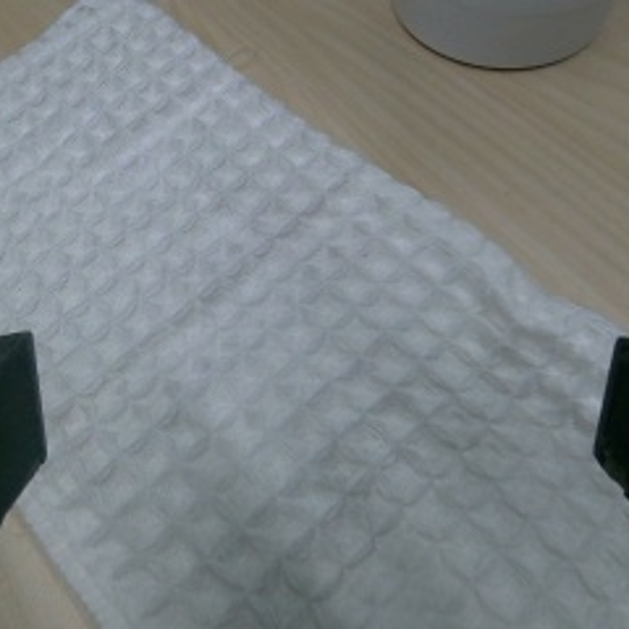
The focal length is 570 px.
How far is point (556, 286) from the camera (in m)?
0.173
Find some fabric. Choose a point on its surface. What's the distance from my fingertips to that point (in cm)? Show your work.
Where the fingertips would meet: at (310, 358), depth ≈ 11.2 cm
Fabric: at (323, 381), depth ≈ 16.4 cm
Forward = object depth - fingertip depth = 16.4 - 11.2 = 5.2 cm
Right of the fingertips ≈ 0.8 cm
Down from the fingertips ≈ 1.1 cm
Total distance = sqrt(forward^2 + right^2 + down^2) = sqrt(5.2^2 + 0.8^2 + 1.1^2) = 5.4 cm
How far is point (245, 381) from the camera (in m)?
0.165
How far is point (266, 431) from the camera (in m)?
0.158
